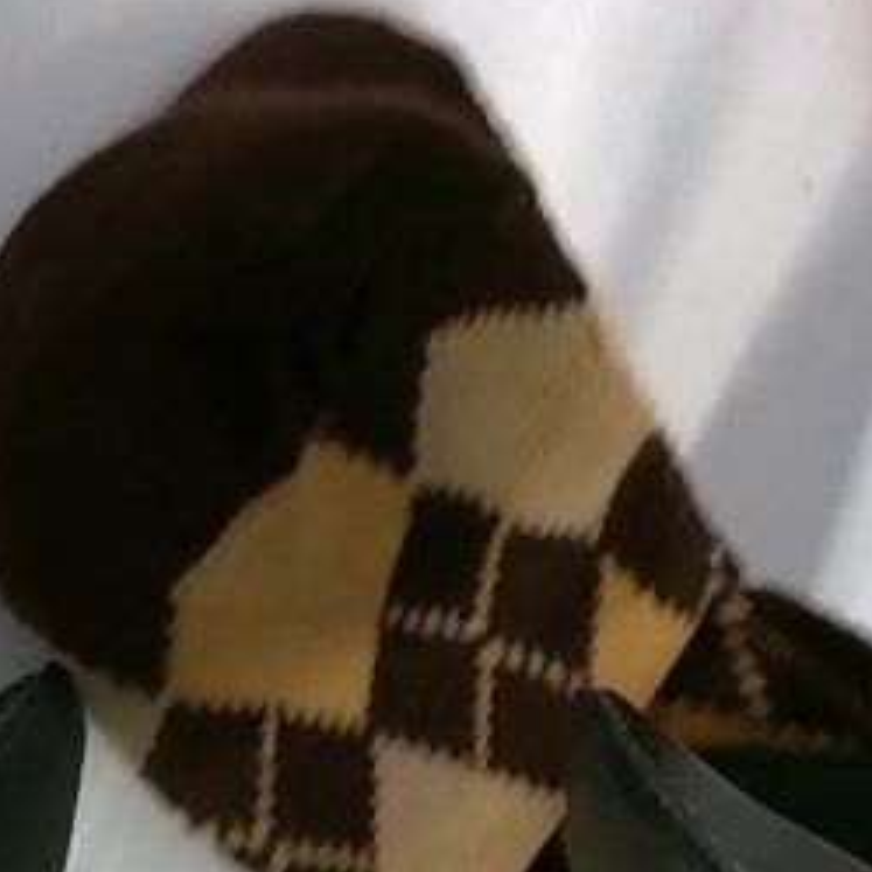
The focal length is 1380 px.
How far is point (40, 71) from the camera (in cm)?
13.0
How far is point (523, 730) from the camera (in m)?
0.173
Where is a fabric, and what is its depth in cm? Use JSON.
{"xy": [323, 478], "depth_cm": 14.5}
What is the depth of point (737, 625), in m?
0.177
